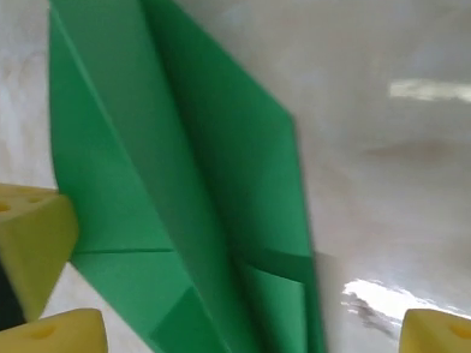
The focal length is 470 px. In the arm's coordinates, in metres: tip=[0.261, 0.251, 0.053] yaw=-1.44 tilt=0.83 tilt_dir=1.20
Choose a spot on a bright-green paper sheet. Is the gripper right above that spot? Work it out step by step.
Bright-green paper sheet: pixel (177, 156)
Spot straight below the gripper: (366, 276)
Offset right in the picture: about -0.057 m
Offset up in the picture: about 0.030 m
Picture right, in the arm's axes = (cos(yaw), sin(yaw)) = (cos(-1.44), sin(-1.44)) = (0.130, -0.991)
Picture up, in the arm's axes = (-sin(yaw), cos(yaw)) = (0.991, 0.130)
Move = offset right * picture right + offset up * picture up = -0.057 * (0.130, -0.991) + 0.030 * (0.991, 0.130) = (0.022, 0.060) m
Target = tip + move = (0.261, 0.251) + (0.022, 0.060) = (0.283, 0.311) m
Length of the move = sqrt(0.022^2 + 0.060^2) = 0.064 m
Lined up (within 0.02 m)? 0.064 >= 0.02, so no
